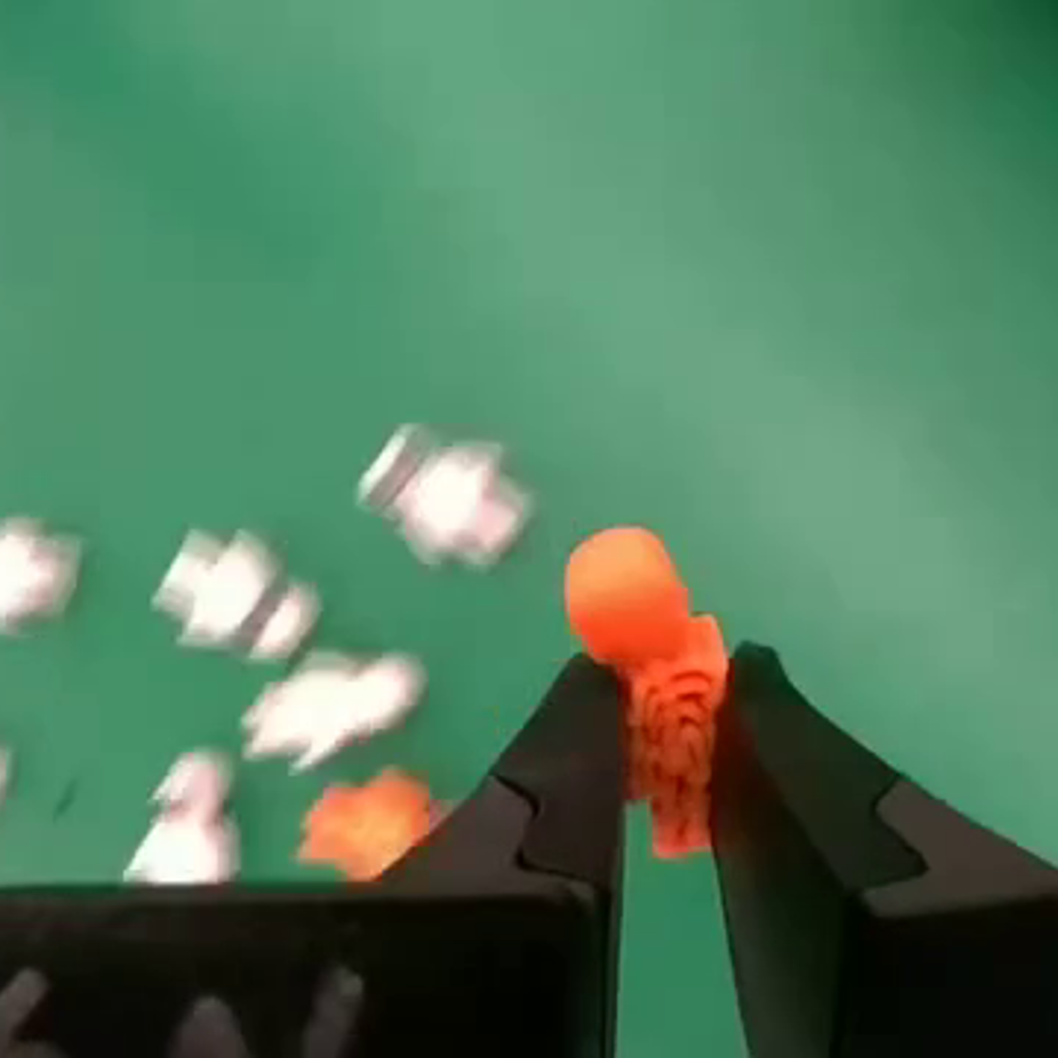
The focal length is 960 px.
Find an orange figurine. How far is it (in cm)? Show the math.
Location: (645, 636)
Endpoints: (612, 531), (707, 806)
Apparent span = sqrt((707 - 612)**2 + (806 - 531)**2) = 291 px
Physical span ~ 3.0 cm
Depth = focal length * physical span / apparent span = 960 * 3.0 / 291 = 9.9 cm
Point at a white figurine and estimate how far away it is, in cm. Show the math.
Location: (345, 700)
Endpoints: (249, 742), (412, 660)
Apparent span = sqrt((412 - 249)**2 + (742 - 660)**2) = 182 px
Physical span ~ 4.4 cm
Depth = focal length * physical span / apparent span = 960 * 4.4 / 182 = 23.2 cm
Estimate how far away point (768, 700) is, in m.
0.091
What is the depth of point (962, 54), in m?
0.217
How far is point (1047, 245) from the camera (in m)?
0.205
